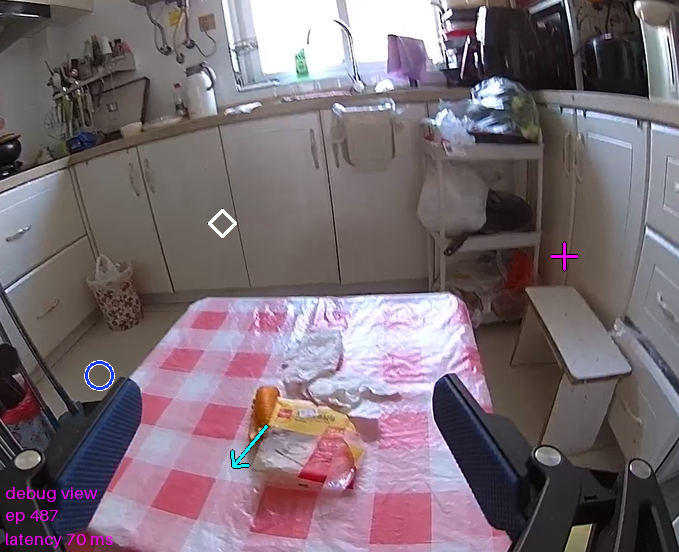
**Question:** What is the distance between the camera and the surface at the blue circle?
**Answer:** About 112.8 cm

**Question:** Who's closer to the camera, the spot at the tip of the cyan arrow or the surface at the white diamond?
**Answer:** The spot at the tip of the cyan arrow

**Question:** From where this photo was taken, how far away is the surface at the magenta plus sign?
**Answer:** About 99.7 cm

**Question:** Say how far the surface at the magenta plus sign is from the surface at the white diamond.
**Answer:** About 121.9 cm

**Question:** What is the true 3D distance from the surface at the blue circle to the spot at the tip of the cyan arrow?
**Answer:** About 110.3 cm

